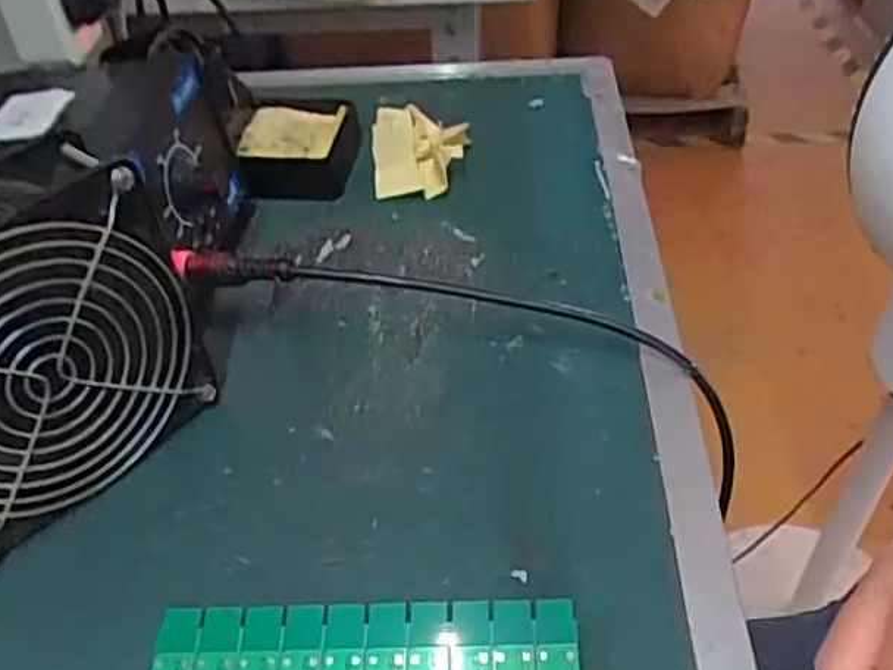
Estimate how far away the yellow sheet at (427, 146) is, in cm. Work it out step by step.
Edge pixels: (371, 141), (470, 141)
Actual size: about 5.7 cm
Size in pixels = 470 - 371 = 99 px
Focal length: about 850 px
Distance from the camera = focal length * actual size / size in pixels = 850 * 5.7 / 99 = 48.9 cm
